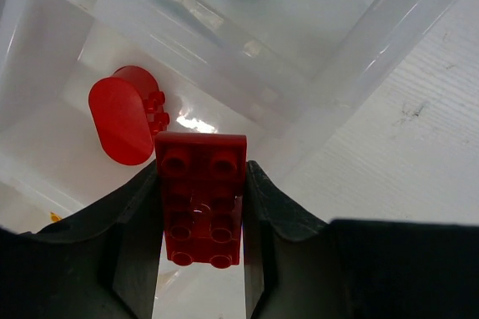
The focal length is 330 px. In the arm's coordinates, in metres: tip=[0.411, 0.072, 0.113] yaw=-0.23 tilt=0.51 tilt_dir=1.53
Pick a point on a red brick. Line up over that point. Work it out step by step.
Red brick: at (201, 200)
Where the gripper would land: (201, 166)
Gap right in the picture: about 0.003 m
Gap up in the picture: about -0.001 m
Picture right, in the arm's axes = (cos(yaw), sin(yaw)) = (cos(-0.23), sin(-0.23)) = (0.974, -0.228)
Picture up, in the arm's axes = (-sin(yaw), cos(yaw)) = (0.228, 0.974)
Move = gap right * picture right + gap up * picture up = 0.003 * (0.974, -0.228) + (-0.001) * (0.228, 0.974) = (0.003, -0.002) m
Goal = tip + move = (0.411, 0.072) + (0.003, -0.002) = (0.414, 0.070) m
Length of the move = sqrt(0.003^2 + (-0.002)^2) = 0.004 m
Lined up already (within 0.02 m)? 0.004 < 0.02, so yes
